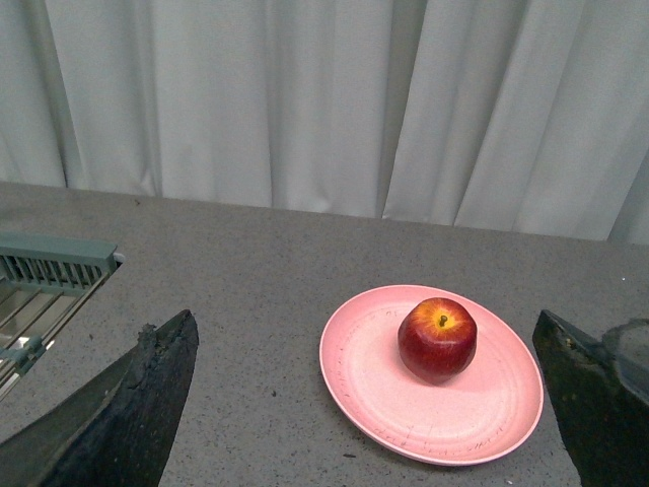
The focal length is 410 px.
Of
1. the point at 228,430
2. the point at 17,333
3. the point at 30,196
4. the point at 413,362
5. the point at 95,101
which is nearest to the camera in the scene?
the point at 228,430

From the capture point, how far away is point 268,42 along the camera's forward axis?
1.954ft

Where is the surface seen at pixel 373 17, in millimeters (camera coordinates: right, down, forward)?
(68, -319, 552)

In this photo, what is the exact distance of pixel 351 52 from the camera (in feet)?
1.91

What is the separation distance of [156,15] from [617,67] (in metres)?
0.66

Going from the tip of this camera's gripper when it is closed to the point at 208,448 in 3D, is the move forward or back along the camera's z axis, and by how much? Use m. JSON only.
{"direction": "forward", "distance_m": 0.255}

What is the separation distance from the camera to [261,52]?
1.962ft

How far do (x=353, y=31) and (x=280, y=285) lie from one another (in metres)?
0.37

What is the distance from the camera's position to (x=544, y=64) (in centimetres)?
55.5

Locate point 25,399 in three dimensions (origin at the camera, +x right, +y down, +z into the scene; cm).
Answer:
(-29.2, 14.6, 39.3)

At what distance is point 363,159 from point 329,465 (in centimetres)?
46.7

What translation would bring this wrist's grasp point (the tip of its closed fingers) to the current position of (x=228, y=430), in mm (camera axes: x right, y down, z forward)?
(-98, 149, 271)

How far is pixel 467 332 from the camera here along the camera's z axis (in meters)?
0.39

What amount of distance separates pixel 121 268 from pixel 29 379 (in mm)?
196

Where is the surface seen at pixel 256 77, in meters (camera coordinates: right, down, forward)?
(-0.104, -0.263, 0.617)

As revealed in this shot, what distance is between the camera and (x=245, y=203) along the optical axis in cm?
74.2

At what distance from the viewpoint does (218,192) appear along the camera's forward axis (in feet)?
2.42

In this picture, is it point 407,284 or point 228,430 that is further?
point 407,284

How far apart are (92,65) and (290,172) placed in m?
0.35

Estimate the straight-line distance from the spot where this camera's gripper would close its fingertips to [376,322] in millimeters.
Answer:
396

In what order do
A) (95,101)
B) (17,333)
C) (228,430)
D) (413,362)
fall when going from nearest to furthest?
(228,430), (413,362), (17,333), (95,101)

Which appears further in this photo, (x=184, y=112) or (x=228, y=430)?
(x=184, y=112)

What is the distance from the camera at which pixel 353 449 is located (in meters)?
0.36

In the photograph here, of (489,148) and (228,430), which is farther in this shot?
(489,148)

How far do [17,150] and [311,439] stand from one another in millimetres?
749

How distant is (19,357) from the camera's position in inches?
18.13

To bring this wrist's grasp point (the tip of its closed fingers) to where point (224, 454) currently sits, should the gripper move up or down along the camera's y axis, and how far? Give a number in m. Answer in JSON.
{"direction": "down", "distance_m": 0.161}
